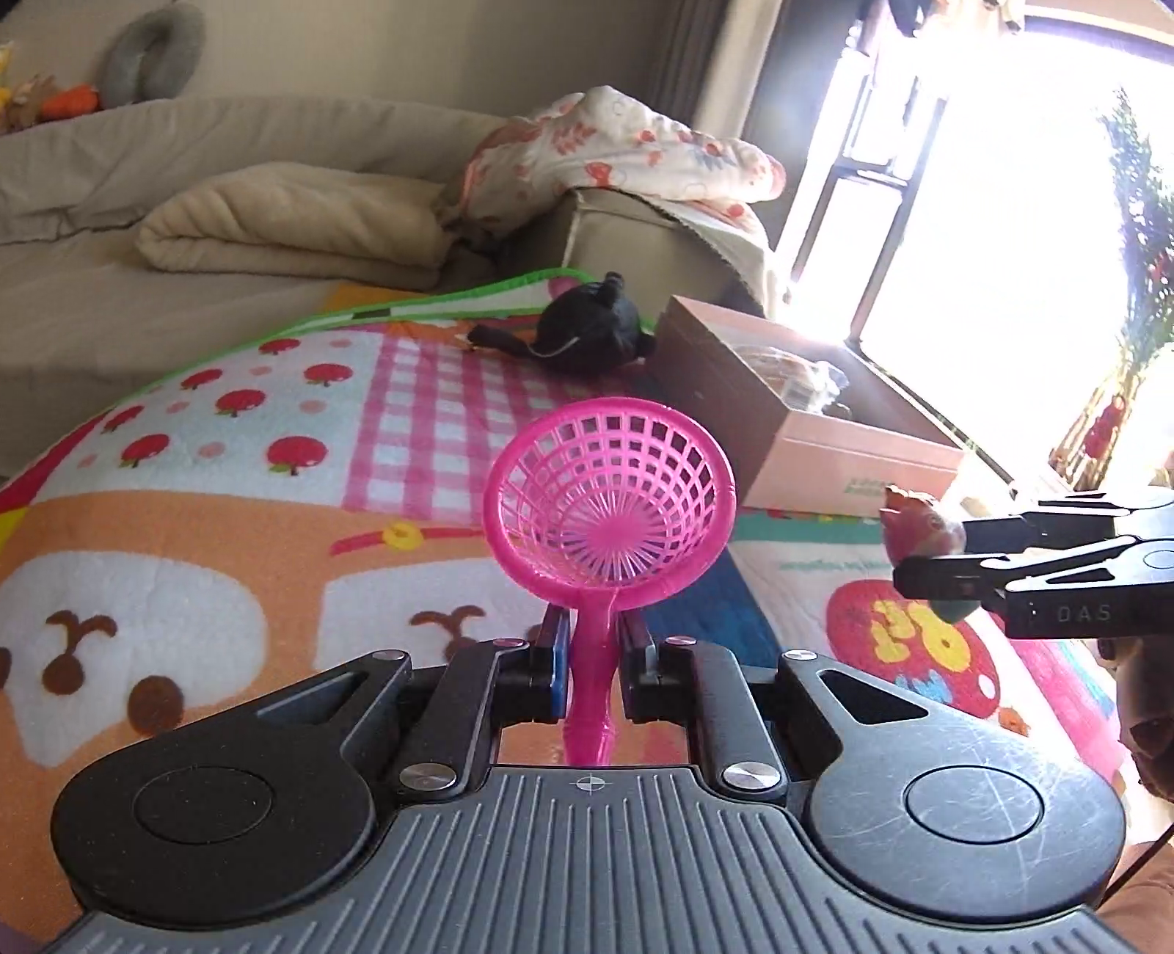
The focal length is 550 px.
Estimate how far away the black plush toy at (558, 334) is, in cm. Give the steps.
Actual span ≈ 5.5 cm
Endpoints: (547, 306), (575, 375)
Span in the image = sqrt((575 - 547)^2 + (375 - 306)^2) = 74 px
Depth = focal length * actual span / span in the image = 550 * 5.5 / 74 = 40.9 cm
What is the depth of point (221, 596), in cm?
16.6
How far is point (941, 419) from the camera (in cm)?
208.7
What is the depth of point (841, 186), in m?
2.723
